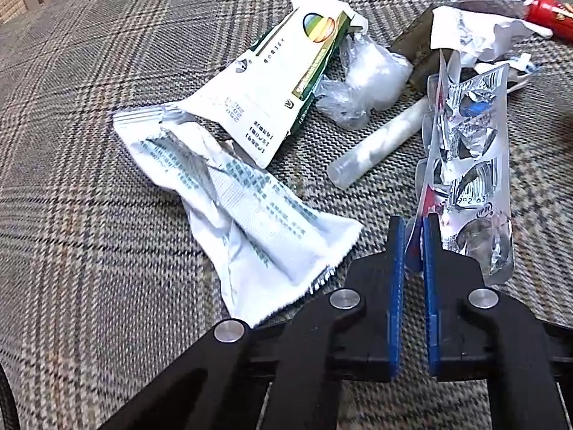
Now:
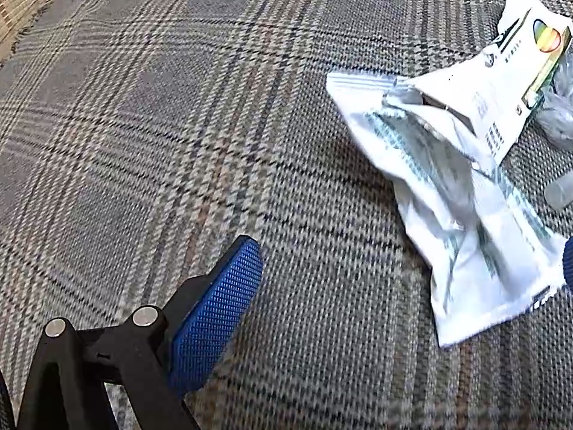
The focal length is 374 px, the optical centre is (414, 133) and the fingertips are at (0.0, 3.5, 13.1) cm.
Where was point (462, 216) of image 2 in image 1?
[224, 212]
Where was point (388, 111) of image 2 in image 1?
[158, 134]
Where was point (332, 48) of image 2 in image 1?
[149, 90]
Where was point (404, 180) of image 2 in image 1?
[176, 191]
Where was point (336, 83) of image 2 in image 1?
[120, 121]
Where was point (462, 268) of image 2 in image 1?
[234, 260]
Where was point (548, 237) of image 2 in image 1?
[315, 218]
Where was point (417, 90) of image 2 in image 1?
[182, 110]
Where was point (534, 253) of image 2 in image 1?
[305, 236]
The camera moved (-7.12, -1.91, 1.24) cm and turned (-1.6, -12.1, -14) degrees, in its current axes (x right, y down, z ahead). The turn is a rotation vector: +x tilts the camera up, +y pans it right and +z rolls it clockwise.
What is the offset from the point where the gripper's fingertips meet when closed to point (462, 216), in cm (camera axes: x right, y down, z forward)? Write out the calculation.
In image 1: (224, 212)
Lens distortion: too large to triangulate
Estimated depth ≈ 14.2 cm
Right of the camera = (x - centre x) · depth / focal length = (462 - 414) · 14.2 / 374 = 1.8 cm
Down from the camera = (y - centre y) · depth / focal length = (216 - 133) · 14.2 / 374 = 3.2 cm
Offset = (right, down, depth) - fingertips = (1.8, 3.2, 14.2) - (0.0, 3.5, 13.1) = (1.8, -0.3, 1.1) cm
Would the fingertips close on that exact spot? maybe
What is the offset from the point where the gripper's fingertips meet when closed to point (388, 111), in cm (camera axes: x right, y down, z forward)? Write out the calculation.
In image 1: (158, 134)
Lens distortion: too large to triangulate
Estimated depth ≈ 14.7 cm
Right of the camera = (x - centre x) · depth / focal length = (388 - 414) · 14.7 / 374 = -1.0 cm
Down from the camera = (y - centre y) · depth / focal length = (111 - 133) · 14.7 / 374 = -0.9 cm
Offset = (right, down, depth) - fingertips = (-1.0, -0.9, 14.7) - (0.0, 3.5, 13.1) = (-1.0, -4.4, 1.6) cm
Would the fingertips close on that exact spot? no
